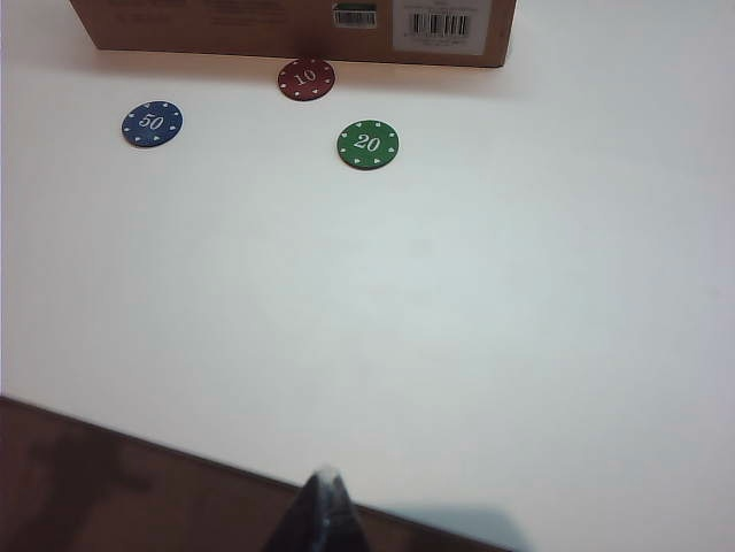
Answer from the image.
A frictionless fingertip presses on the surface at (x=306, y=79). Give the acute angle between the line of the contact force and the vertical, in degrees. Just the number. 1
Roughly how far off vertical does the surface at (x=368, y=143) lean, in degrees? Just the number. 89
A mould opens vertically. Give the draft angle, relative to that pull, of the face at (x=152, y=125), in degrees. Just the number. 89
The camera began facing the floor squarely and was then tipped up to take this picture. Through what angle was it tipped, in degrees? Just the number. 29
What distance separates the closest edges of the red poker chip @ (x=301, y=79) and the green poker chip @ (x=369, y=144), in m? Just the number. 0.04
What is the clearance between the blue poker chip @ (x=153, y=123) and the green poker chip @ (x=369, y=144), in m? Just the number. 0.10
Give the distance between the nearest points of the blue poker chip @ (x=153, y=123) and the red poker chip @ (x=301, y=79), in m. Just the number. 0.07
